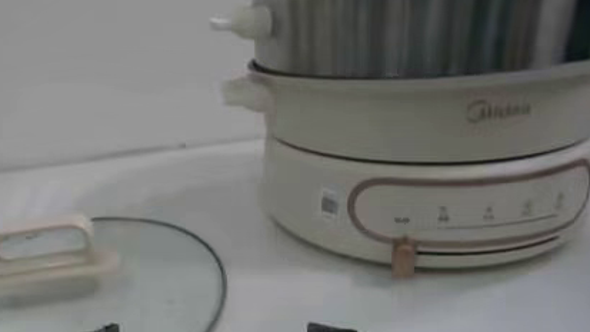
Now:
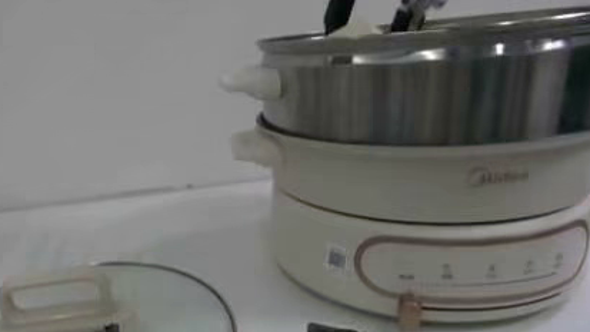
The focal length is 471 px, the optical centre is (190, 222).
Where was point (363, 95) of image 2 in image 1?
[359, 24]
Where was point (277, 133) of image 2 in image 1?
[269, 75]
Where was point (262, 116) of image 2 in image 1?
[253, 62]
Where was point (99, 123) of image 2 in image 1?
[88, 80]
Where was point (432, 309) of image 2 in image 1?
[427, 254]
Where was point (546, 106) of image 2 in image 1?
[553, 31]
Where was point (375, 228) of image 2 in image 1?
[369, 170]
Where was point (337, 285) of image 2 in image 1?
[330, 232]
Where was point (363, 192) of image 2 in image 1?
[358, 132]
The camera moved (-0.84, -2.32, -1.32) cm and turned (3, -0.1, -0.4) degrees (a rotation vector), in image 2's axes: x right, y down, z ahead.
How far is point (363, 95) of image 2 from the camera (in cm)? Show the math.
In image 1: (359, 24)
Lens distortion: small
Corrected for the turn = (359, 24) rotated by (-3, 0.1, 0.4) degrees = (358, 53)
Disparity in y = 53 - 95 = -42 px
Pixels from centre = 53 - 222 = -169 px
Depth = (focal length * move down - pixels from centre * move ahead) / disparity = (471 * (-2.32) - (-169) * (-1.32)) / (-42) = (-1092.72 - 223.08) / (-42) = -1315.8 / (-42) = 31.3 cm
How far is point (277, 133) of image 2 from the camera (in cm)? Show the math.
In image 1: (269, 75)
Lens distortion: small
Corrected for the turn = (269, 75) rotated by (-3, 0.1, 0.4) degrees = (270, 102)
Disparity in y = 102 - 133 = -31 px
Pixels from centre = 102 - 222 = -120 px
Depth = (focal length * move down - pixels from centre * move ahead) / disparity = (471 * (-2.32) - (-120) * (-1.32)) / (-31) = (-1092.72 - 158.4) / (-31) = -1251.12 / (-31) = 40.4 cm
